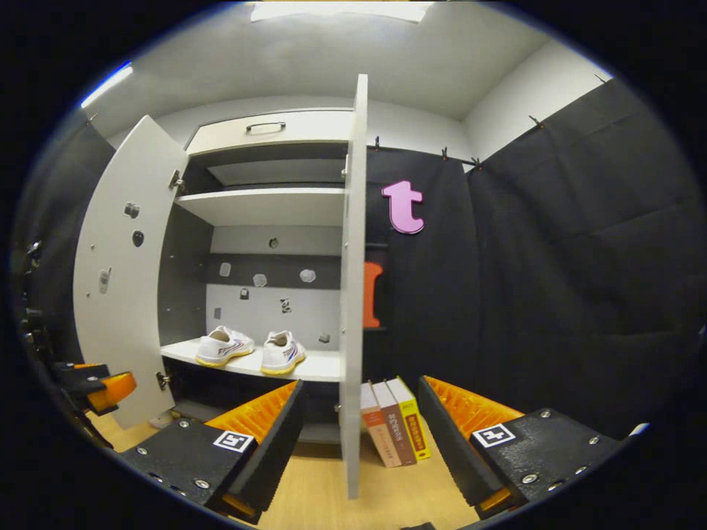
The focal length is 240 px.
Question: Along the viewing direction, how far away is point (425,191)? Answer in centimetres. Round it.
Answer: Depth: 106 centimetres.

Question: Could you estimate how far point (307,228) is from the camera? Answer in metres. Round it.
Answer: I'd say 0.76 metres.

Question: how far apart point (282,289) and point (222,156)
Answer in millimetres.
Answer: The distance is about 512 millimetres.

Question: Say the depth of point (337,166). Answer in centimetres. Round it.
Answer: Estimated at 67 centimetres.

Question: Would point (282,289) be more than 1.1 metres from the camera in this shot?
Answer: No

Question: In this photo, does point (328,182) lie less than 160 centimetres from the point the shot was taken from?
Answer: Yes

